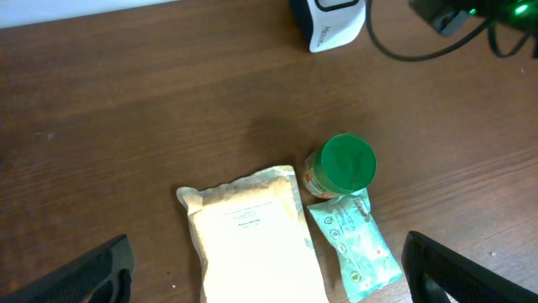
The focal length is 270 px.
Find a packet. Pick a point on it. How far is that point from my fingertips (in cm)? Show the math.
Where the fingertips would meet: at (266, 248), depth ≈ 9.5 cm
Packet: at (249, 228), depth ≈ 32.5 cm
Forward = object depth − fingertip depth = 32.5 − 9.5 = 23.0 cm
Right of the fingertips ≈ -2.3 cm
Down from the fingertips ≈ 5.7 cm
Distance = √(forward² + right² + down²) = √(23.0² + (-2.3)² + 5.7²) = 23.8 cm
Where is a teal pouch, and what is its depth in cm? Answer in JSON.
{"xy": [371, 269], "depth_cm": 32.1}
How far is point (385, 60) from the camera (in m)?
0.45
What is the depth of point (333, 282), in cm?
34.4
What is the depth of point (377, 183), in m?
0.39
